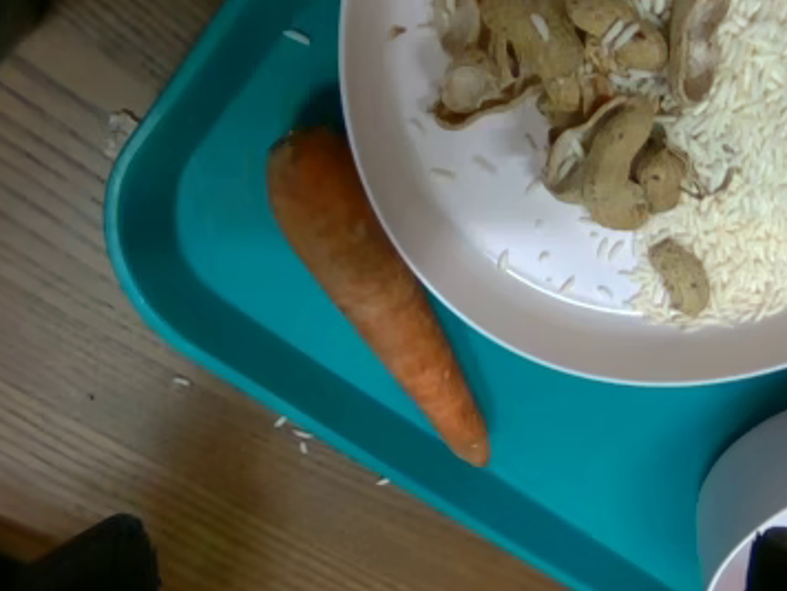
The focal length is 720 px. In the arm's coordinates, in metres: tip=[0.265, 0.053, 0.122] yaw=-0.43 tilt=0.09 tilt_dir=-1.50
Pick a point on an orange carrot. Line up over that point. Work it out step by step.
Orange carrot: pixel (345, 251)
Spot straight below the gripper: (435, 202)
Offset right in the picture ≈ -0.023 m
Offset up in the picture ≈ -0.005 m
Picture right, in the arm's axes = (cos(yaw), sin(yaw)) = (cos(-0.43), sin(-0.43)) = (0.909, -0.417)
Picture up, in the arm's axes = (-sin(yaw), cos(yaw)) = (0.417, 0.909)
Move = offset right × picture right + offset up × picture up = -0.023 × (0.909, -0.417) + (-0.005) × (0.417, 0.909) = (-0.023, 0.005) m
New position = tip + move = (0.265, 0.053) + (-0.023, 0.005) = (0.242, 0.058) m
Distance to move = √((-0.023)² + 0.005²) = 0.024 m
Already lined up (within 0.02 m)? 0.024 ≥ 0.02, so no
